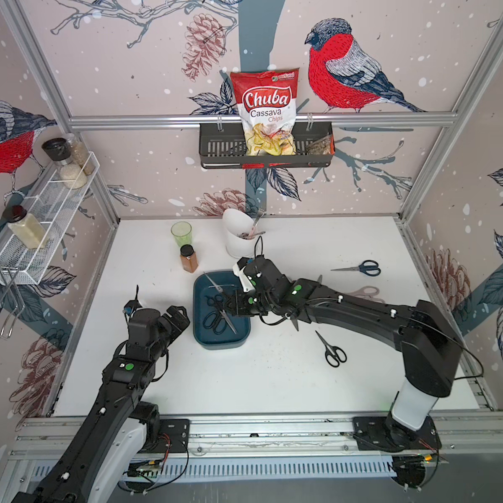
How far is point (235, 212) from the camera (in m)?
1.04
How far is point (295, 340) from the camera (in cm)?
90.7
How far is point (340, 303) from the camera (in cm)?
55.7
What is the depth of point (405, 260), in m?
1.09
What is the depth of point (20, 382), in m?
0.77
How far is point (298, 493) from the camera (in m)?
0.69
